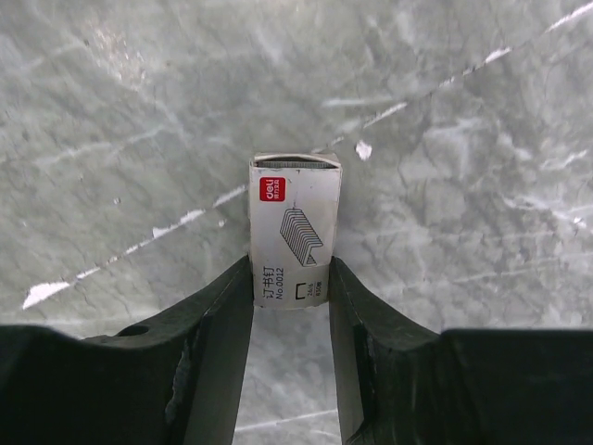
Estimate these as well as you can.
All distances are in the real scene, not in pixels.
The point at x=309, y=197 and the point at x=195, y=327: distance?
Straight line: 0.060 metres.
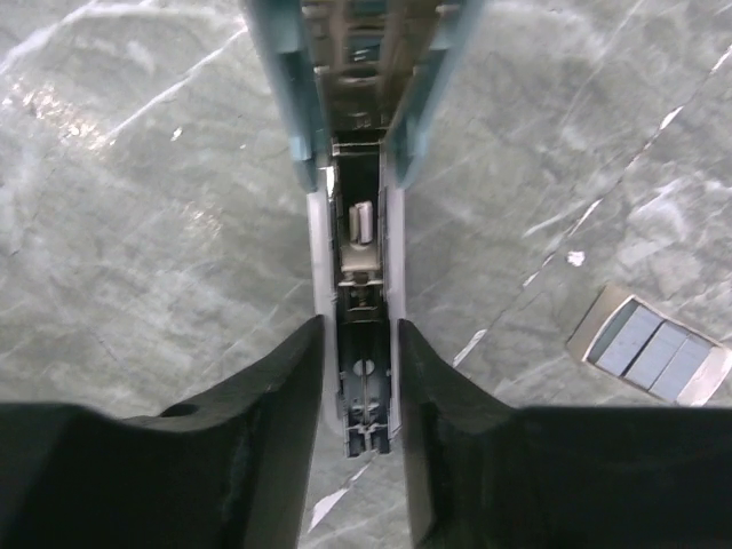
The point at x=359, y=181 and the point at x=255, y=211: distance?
Straight line: 0.046 metres.
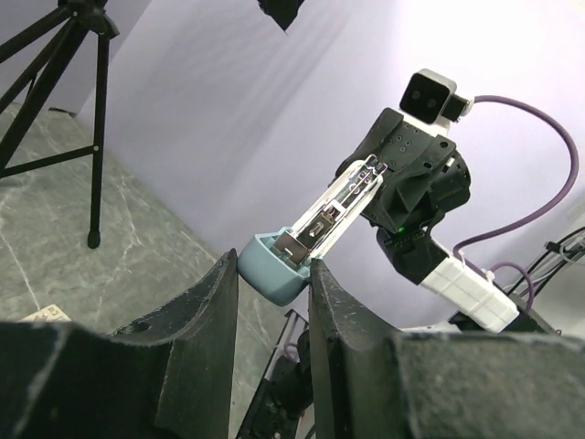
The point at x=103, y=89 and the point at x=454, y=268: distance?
Straight line: 0.518 metres.
